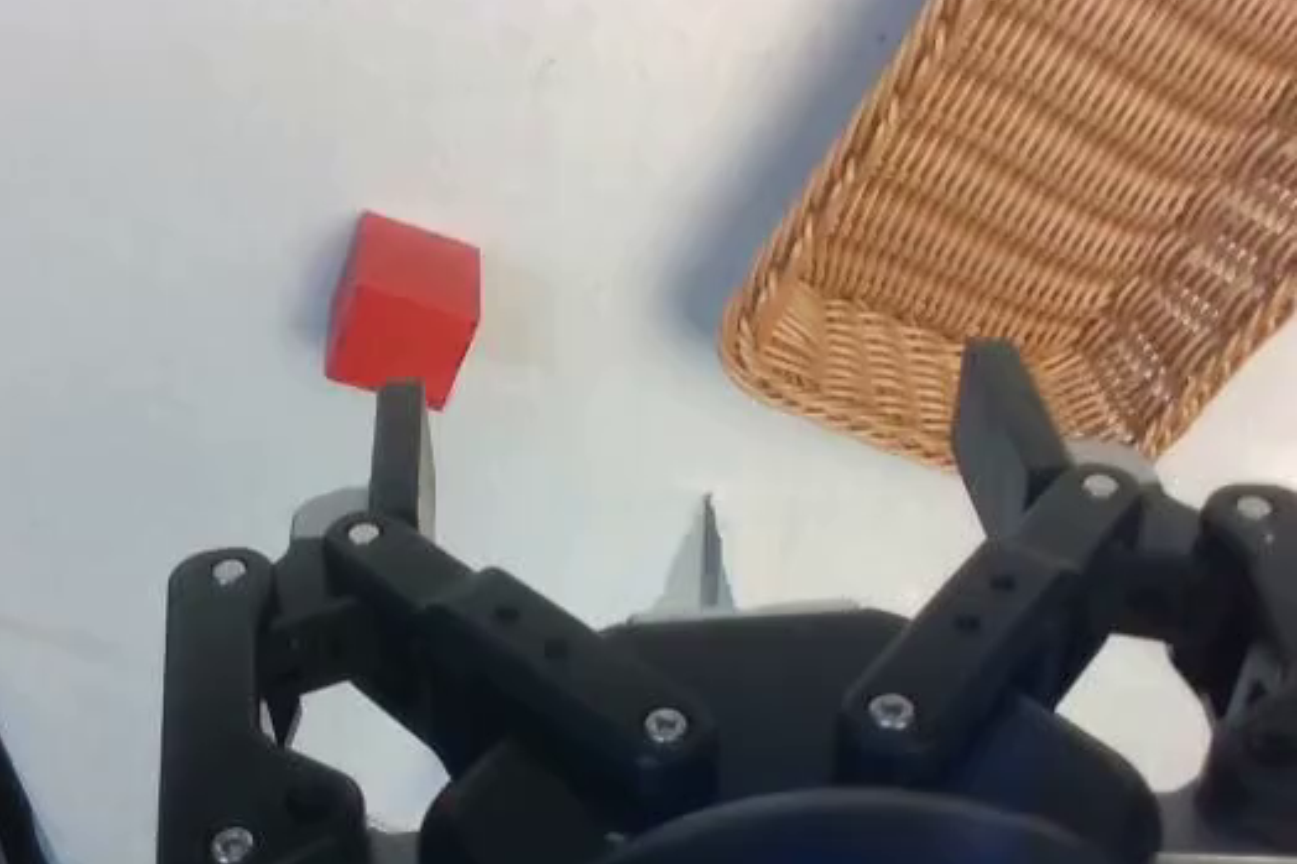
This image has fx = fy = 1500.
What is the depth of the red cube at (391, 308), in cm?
57.4
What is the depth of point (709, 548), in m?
0.723
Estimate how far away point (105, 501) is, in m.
0.703
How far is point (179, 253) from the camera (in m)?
0.609
